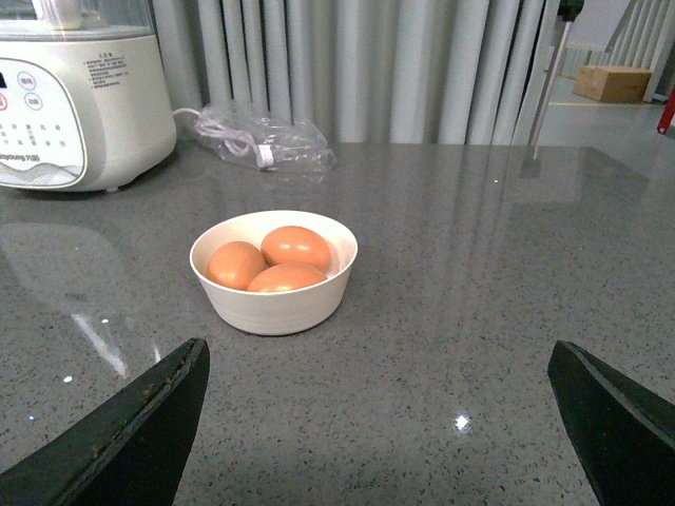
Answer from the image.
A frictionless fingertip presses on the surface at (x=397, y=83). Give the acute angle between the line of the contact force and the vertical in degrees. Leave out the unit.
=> 87
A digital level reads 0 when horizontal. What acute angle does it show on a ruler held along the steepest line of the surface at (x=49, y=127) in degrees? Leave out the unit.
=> 89
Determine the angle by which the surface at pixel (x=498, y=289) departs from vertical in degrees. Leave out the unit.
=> 90
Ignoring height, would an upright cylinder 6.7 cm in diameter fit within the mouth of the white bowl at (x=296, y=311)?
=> yes
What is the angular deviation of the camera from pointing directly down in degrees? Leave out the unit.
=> 60
